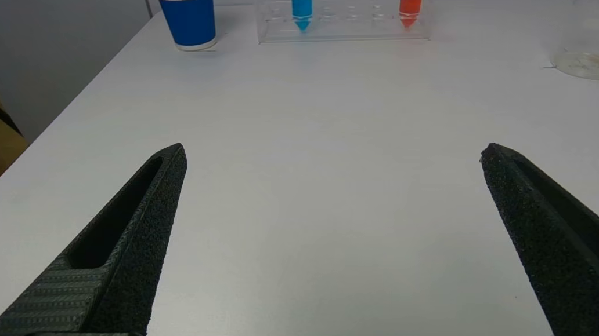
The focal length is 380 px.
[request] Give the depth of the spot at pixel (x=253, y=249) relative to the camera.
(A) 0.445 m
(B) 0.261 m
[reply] B
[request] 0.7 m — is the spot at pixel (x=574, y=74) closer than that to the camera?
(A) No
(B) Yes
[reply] B
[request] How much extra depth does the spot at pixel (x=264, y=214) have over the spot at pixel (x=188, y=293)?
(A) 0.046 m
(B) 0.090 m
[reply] A
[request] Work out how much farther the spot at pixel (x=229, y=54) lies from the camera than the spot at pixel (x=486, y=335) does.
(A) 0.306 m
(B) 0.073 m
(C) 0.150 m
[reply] A
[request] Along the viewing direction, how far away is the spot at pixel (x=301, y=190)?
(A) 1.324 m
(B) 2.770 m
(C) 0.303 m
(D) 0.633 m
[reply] C
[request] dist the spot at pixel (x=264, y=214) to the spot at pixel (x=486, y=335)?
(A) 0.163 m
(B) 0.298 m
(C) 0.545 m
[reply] A
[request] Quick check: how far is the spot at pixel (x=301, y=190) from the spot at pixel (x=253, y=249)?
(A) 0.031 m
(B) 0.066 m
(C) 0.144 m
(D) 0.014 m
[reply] B
